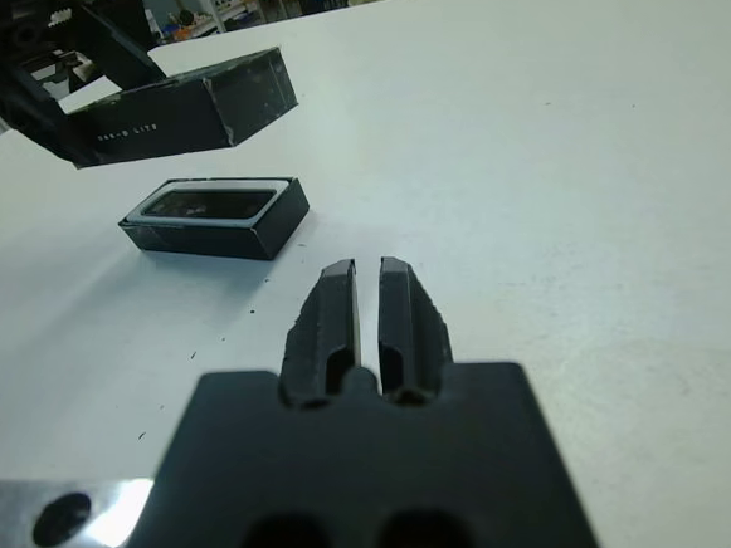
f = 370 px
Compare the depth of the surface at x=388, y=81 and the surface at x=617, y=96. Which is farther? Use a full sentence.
Of the surface at x=388, y=81 and the surface at x=617, y=96, the one farther from the camera is the surface at x=388, y=81.

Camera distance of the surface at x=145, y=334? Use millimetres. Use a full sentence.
From where the picture was taken, the surface at x=145, y=334 is about 186 mm away.

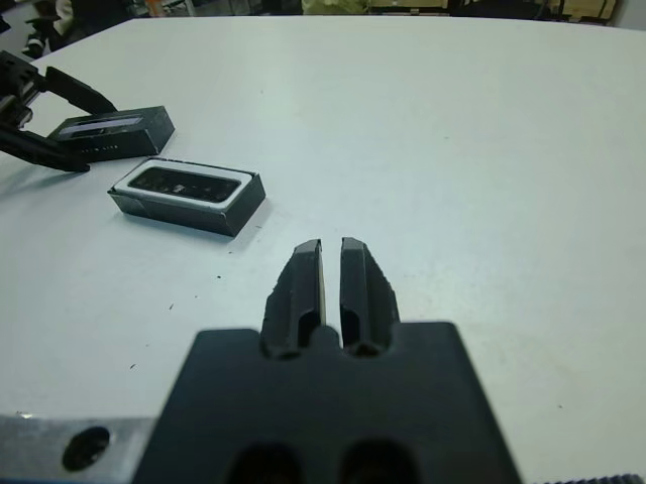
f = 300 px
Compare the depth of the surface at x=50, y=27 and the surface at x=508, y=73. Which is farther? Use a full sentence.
Of the surface at x=50, y=27 and the surface at x=508, y=73, the one farther from the camera is the surface at x=50, y=27.

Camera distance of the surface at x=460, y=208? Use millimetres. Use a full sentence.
From where the picture was taken, the surface at x=460, y=208 is about 217 mm away.

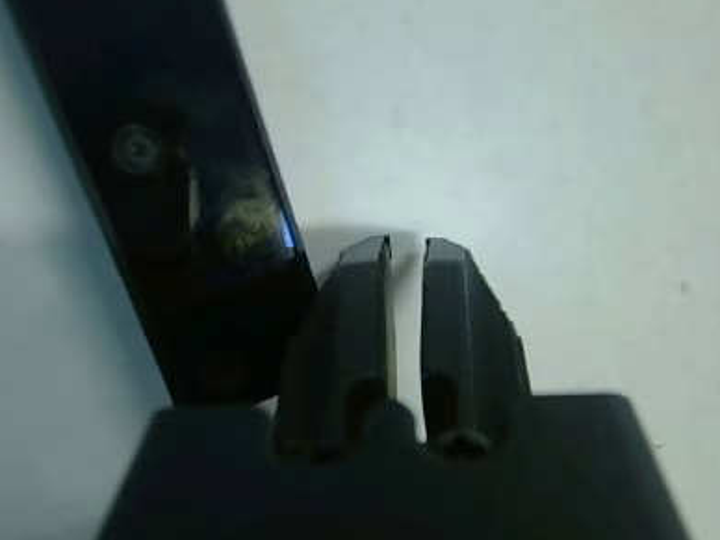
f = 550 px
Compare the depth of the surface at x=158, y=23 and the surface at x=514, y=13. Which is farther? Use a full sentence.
Of the surface at x=158, y=23 and the surface at x=514, y=13, the one farther from the camera is the surface at x=514, y=13.

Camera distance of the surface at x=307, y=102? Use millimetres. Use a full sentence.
From where the picture was taken, the surface at x=307, y=102 is about 110 mm away.

